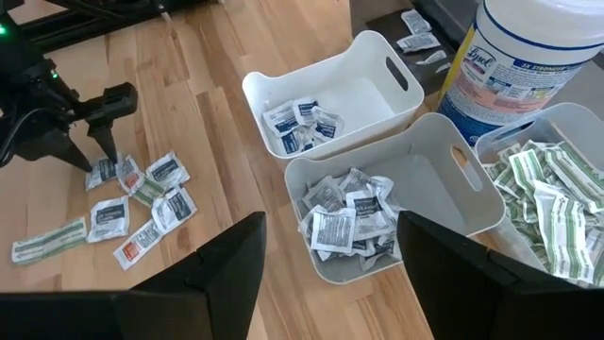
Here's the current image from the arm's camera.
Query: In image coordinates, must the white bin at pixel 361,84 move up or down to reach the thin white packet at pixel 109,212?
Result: down
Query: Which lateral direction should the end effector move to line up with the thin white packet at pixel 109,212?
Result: left
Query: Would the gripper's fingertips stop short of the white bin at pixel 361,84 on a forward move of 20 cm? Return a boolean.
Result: True
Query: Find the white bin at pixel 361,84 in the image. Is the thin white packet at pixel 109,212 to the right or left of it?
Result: left
